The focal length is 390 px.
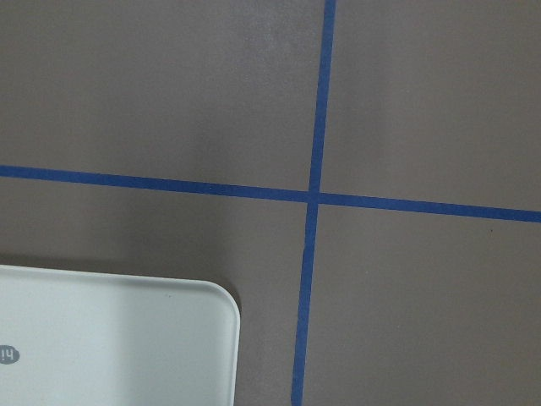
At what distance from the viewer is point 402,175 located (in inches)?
13.93

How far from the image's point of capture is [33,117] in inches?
13.69

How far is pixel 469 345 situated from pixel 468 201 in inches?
5.13

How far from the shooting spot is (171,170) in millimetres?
349

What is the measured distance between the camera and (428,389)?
35.1cm

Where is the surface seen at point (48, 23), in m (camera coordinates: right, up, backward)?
(-0.200, 0.161, -0.350)

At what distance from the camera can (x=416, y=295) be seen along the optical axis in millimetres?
352

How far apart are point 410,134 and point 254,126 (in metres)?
0.142

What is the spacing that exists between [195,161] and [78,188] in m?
0.107

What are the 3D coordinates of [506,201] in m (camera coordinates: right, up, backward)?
(0.216, 0.000, -0.355)

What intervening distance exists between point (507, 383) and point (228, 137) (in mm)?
338

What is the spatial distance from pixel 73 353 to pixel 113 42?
0.278 metres

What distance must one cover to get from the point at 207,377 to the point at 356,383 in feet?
0.436

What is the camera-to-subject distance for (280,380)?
34.8cm

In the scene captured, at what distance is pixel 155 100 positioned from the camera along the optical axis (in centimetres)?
35.0

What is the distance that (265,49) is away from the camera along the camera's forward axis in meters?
0.354

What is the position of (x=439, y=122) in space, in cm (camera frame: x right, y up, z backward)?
(15.4, 7.2, -35.5)

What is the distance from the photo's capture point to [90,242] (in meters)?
0.346
